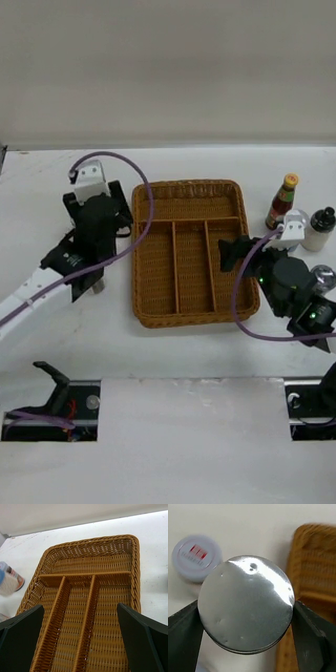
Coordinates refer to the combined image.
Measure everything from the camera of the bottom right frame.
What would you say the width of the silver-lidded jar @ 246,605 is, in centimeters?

Somewhere near 5.8 centimeters.

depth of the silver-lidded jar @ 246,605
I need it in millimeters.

Somewhere near 130 millimeters.

